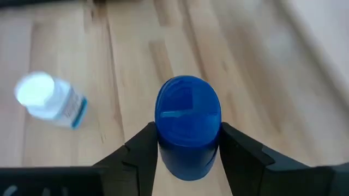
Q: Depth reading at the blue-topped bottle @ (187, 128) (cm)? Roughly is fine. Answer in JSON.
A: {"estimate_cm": 9}
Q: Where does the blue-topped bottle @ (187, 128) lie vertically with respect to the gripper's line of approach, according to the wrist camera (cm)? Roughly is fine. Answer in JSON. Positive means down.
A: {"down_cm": -1}
